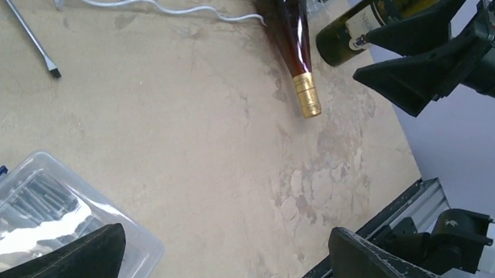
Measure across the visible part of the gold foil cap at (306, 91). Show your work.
Actual size ≈ 6.5 cm
Opposite edges: (302, 74), (313, 117)
Size in the image = √((313 - 302)² + (117 - 74)²) = 44 px
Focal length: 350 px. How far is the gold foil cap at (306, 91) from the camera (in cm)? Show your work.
Distance = focal length · actual size / size in the image = 350 · 6.5 / 44 = 51.7 cm
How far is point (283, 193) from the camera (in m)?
0.482
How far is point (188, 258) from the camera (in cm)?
36.8
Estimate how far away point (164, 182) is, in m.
0.373
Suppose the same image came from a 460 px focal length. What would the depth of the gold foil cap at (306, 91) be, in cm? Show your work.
Distance = focal length · actual size / size in the image = 460 · 6.5 / 44 = 68.0 cm
